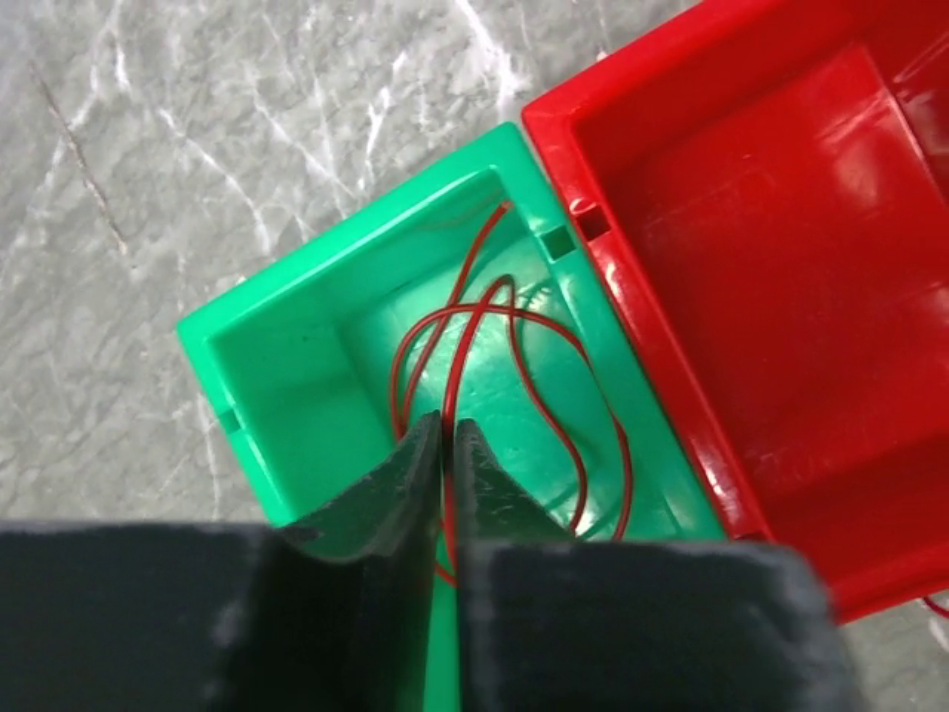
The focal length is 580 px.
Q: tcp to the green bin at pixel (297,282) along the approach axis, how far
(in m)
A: around 0.042 metres
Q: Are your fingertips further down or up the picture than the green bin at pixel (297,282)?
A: down
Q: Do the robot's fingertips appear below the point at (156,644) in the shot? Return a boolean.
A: false
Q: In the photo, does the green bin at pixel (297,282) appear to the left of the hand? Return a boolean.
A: true
